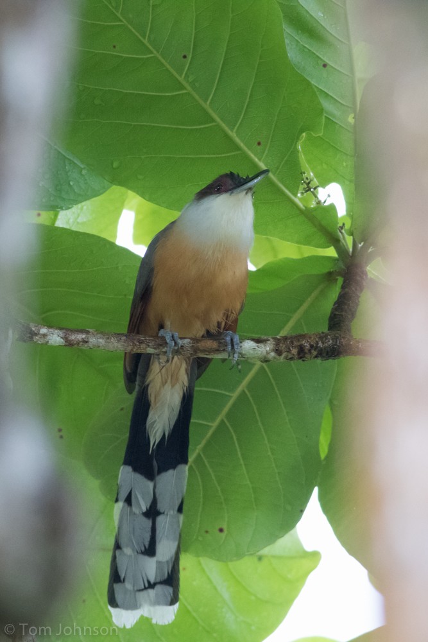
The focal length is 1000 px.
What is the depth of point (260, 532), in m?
0.76
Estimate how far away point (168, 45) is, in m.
0.69
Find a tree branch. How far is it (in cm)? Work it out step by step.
Position in the image: (206, 347)
Opposite edges: (16, 336), (380, 352)
Size in pixels = √((380 − 16)² + (352 − 336)²) = 364 px
True size ≈ 25.1 cm
Depth = focal length × true size ÷ size in pixels = 1000 × 25.1 ÷ 364 = 69.0 cm
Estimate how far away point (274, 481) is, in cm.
76.3
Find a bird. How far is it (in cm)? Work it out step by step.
Position in the image: (165, 387)
Opposite edges: (127, 624), (220, 175)
Size in pixels = √((220 − 127)² + (624 − 175)²) = 459 px
True size ≈ 35.8 cm
Depth = focal length × true size ÷ size in pixels = 1000 × 35.8 ÷ 459 = 78.0 cm
